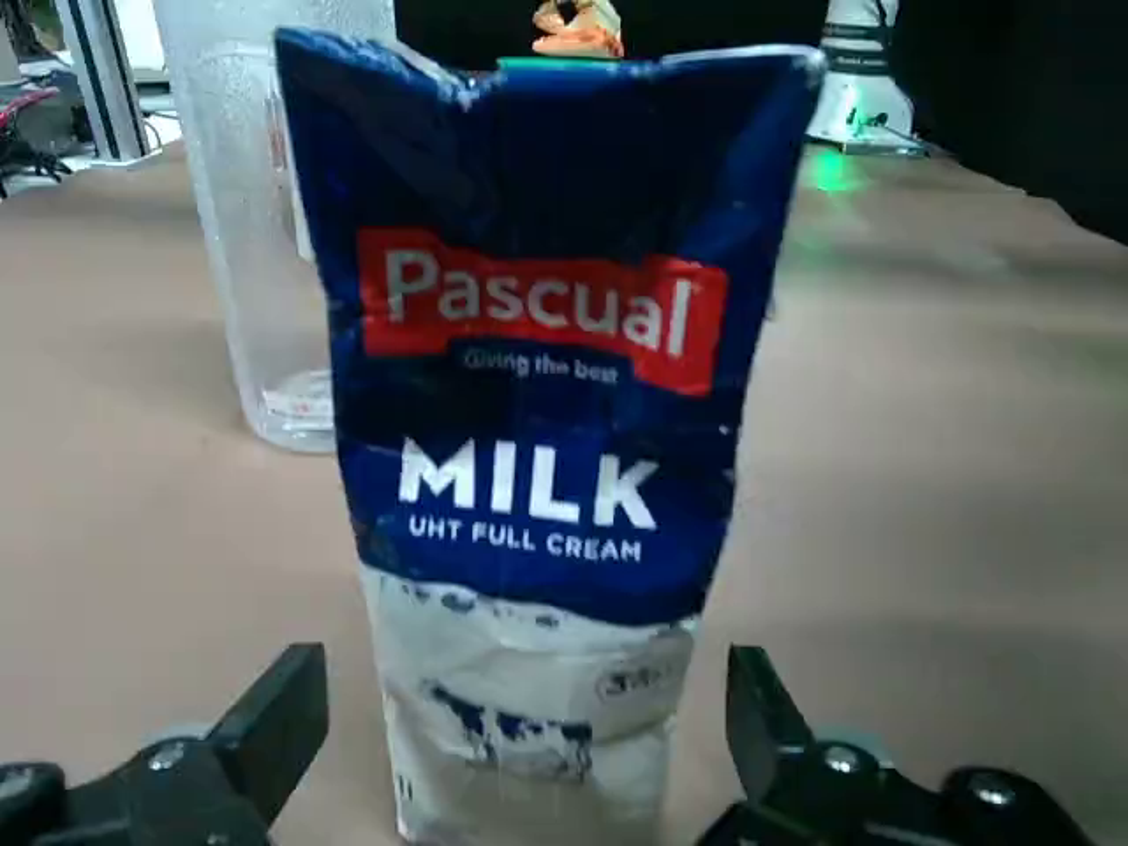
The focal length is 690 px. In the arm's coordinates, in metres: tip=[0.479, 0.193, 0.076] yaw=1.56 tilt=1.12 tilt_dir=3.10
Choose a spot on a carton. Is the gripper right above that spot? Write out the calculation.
Carton: at (538, 443)
Where the gripper would land: (527, 827)
Error right in the picture ~ 0.000 m
Error up in the picture ~ -0.009 m (measured in the arm's xy plane; from this camera angle, the point appears above the landing spot)
Picture right, in the arm's axes = (cos(yaw), sin(yaw)) = (cos(1.56), sin(1.56)) = (0.011, 1.000)
Picture up, in the arm's axes = (-sin(yaw), cos(yaw)) = (-1.000, 0.011)
Move = error right * picture right + error up * picture up = 0.000 * (0.011, 1.000) + (-0.009) * (-1.000, 0.011) = (0.009, 0.000) m
Goal = tip + move = (0.479, 0.193) + (0.009, 0.000) = (0.488, 0.193) m
Length of the move = sqrt(0.009**2 + 0.000**2) = 0.009 m
Lined up (within 0.02 m)? 0.009 < 0.02, so yes
